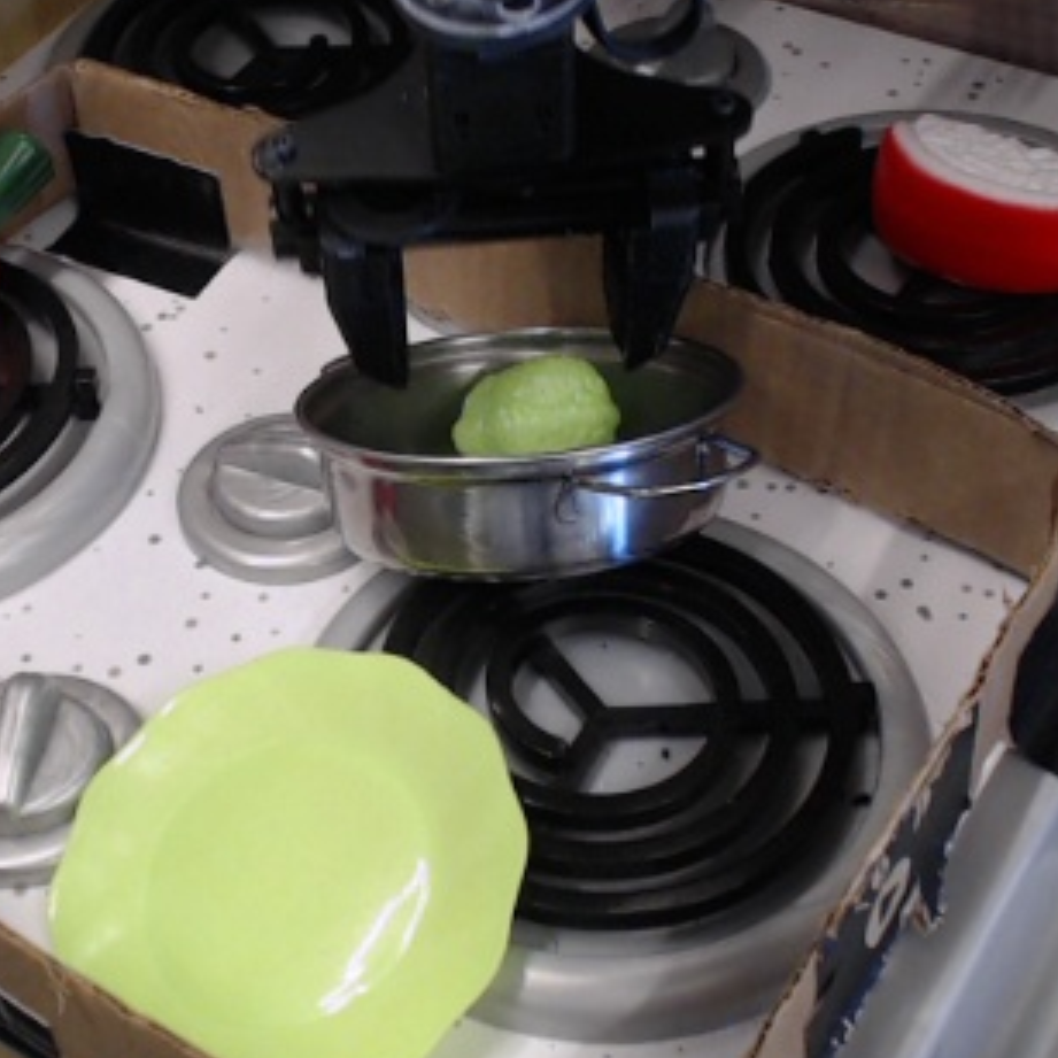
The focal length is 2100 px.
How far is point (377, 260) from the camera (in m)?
0.438
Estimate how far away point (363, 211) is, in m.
0.438
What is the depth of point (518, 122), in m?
0.413
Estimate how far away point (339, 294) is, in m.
0.446
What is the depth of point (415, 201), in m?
0.445
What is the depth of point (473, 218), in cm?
44.4
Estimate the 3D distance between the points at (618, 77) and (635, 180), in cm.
2.2
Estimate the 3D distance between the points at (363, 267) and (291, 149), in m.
0.029
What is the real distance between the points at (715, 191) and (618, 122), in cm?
2.7
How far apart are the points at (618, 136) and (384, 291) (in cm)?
6.0
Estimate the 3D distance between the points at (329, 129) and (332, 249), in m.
0.025
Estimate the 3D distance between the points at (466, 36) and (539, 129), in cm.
3.6
